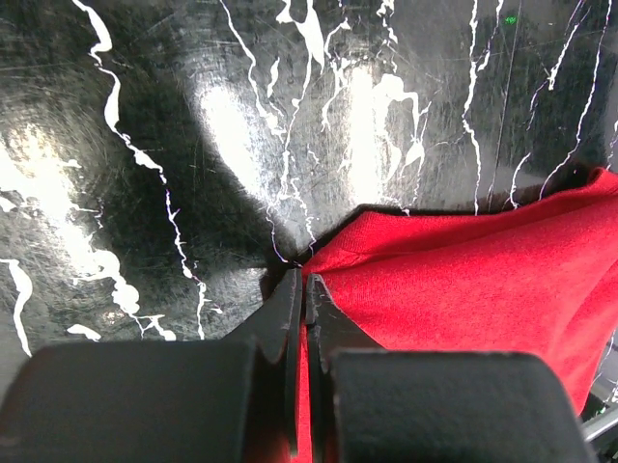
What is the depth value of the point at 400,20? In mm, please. 133
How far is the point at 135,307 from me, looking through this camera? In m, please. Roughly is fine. 0.14
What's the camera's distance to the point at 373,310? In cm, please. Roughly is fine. 16
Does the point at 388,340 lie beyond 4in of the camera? Yes
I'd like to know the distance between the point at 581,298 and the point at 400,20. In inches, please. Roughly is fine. 7
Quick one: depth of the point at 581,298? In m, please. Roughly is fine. 0.22
